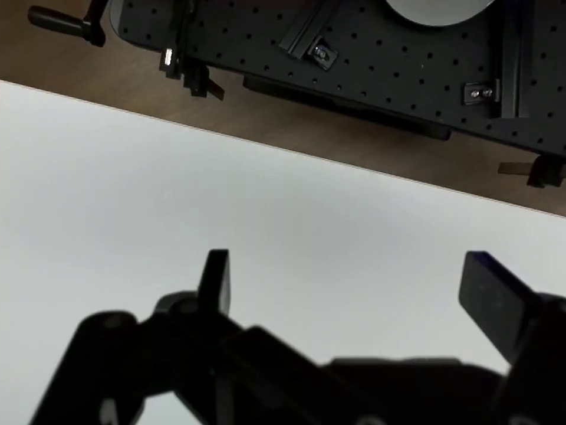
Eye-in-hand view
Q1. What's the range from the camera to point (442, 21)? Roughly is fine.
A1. 48 centimeters, roughly.

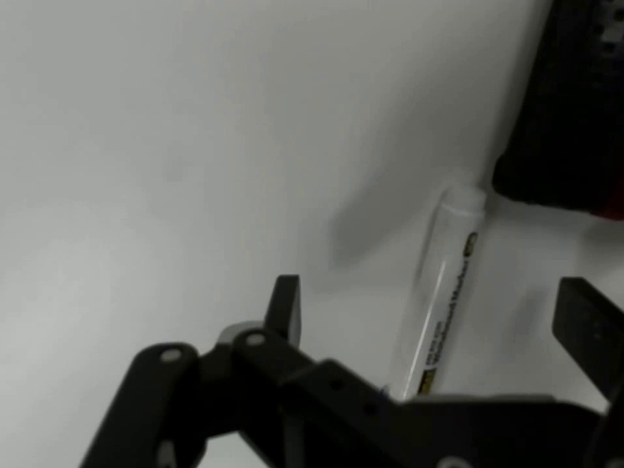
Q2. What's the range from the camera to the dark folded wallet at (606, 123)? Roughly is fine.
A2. 13 centimeters, roughly.

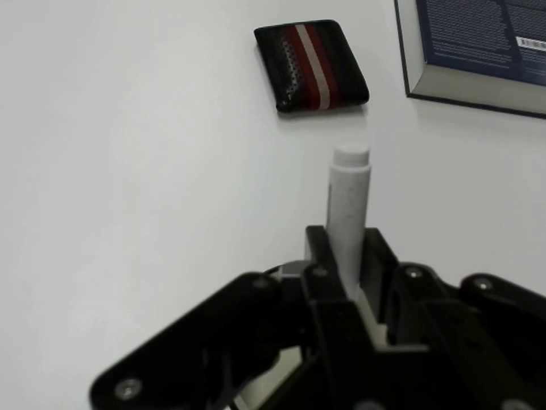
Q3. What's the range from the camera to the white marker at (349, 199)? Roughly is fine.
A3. 15 centimeters, roughly.

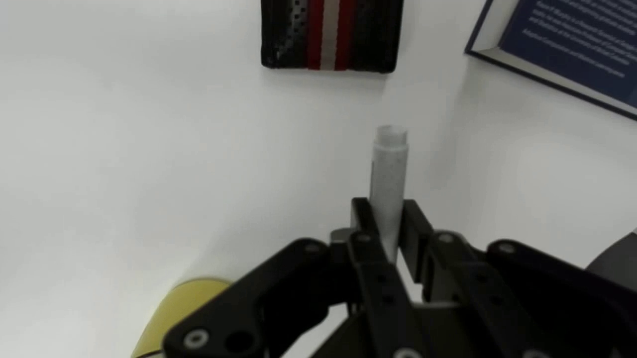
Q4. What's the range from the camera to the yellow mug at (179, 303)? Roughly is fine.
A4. 27 centimeters, roughly.

